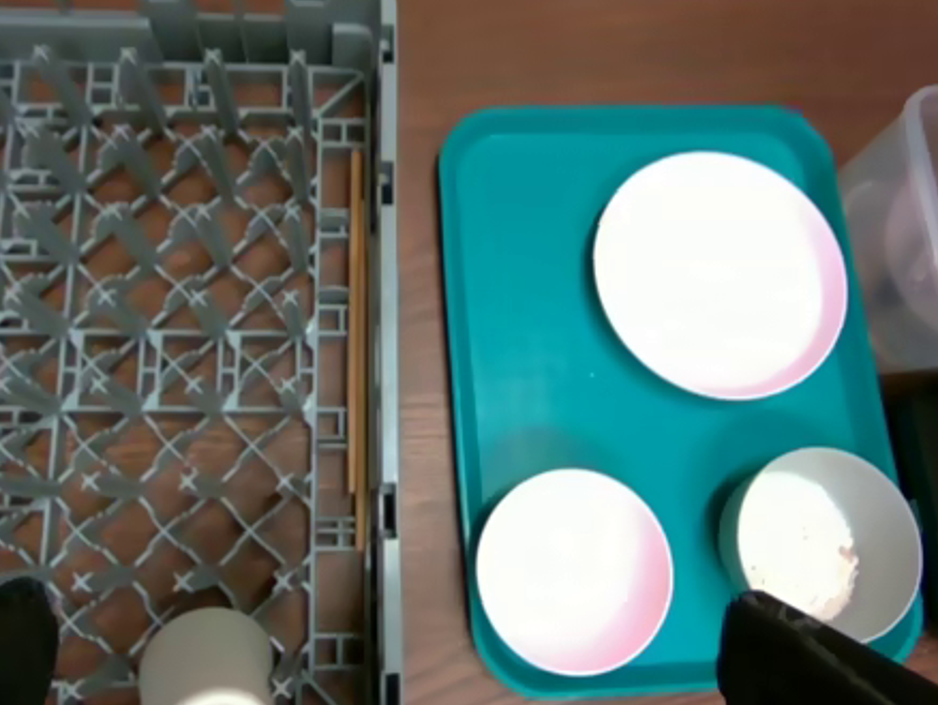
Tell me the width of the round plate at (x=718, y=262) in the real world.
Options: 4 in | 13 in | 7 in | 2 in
7 in
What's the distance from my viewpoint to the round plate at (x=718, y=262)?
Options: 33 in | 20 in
20 in
